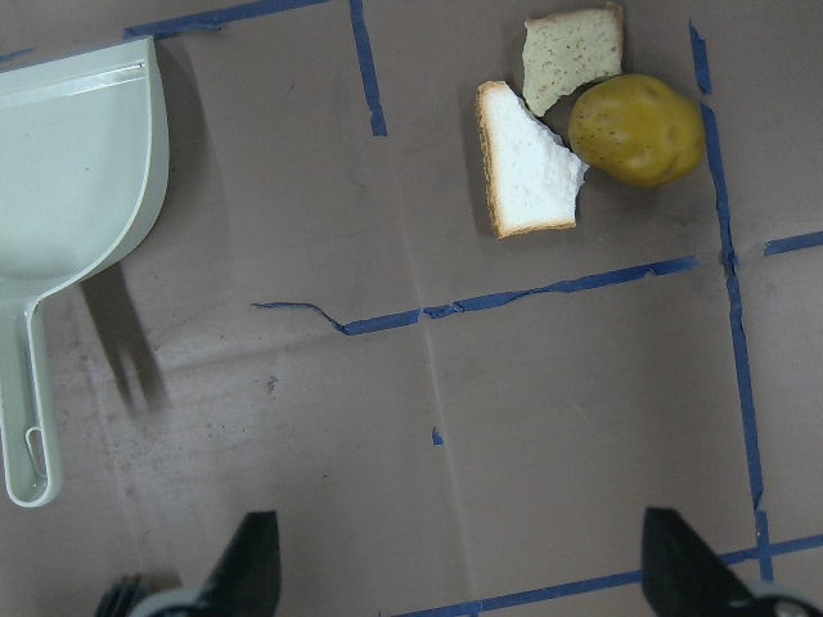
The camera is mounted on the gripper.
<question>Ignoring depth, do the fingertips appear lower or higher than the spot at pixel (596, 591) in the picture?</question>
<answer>The fingertips are higher in the picture.</answer>
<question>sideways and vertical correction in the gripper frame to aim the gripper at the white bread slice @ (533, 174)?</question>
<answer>In gripper coordinates, pointing the fingers straight at the white bread slice @ (533, 174) calls for a shift of 71 mm to the right and 123 mm up.</answer>
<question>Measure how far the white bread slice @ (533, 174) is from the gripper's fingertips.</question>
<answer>Around 313 mm to the white bread slice @ (533, 174).</answer>
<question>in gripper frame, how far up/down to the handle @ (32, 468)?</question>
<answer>The up/down offset of the handle @ (32, 468) from the tool axis, in gripper coordinates, is 68 mm down.</answer>
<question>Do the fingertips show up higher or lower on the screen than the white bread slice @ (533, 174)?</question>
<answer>The fingertips are lower in the shot.</answer>
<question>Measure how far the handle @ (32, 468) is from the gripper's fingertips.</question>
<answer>Around 338 mm to the handle.</answer>
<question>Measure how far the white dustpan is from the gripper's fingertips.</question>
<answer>Around 414 mm to the white dustpan.</answer>
